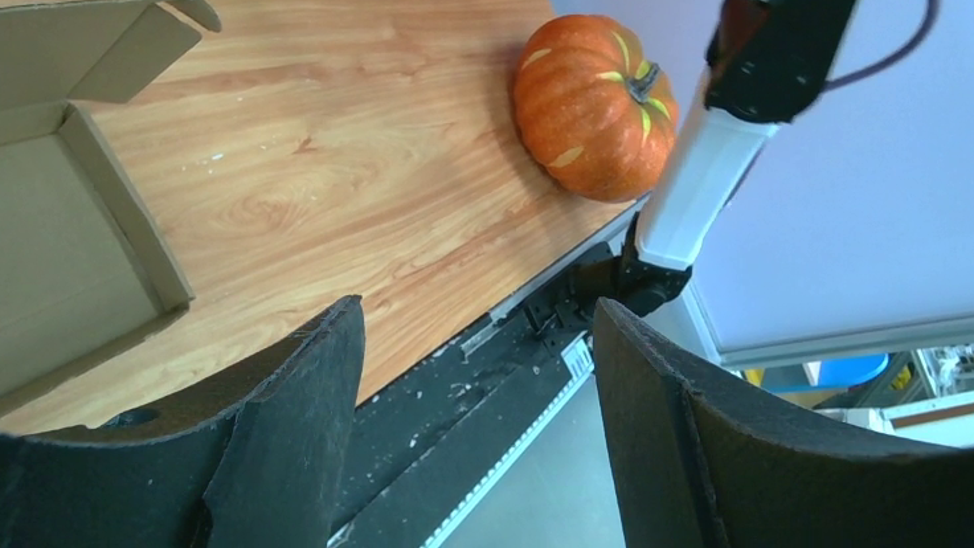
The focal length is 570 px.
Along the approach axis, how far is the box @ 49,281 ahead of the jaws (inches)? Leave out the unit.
4.0
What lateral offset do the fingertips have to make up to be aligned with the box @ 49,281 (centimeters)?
left 24.4
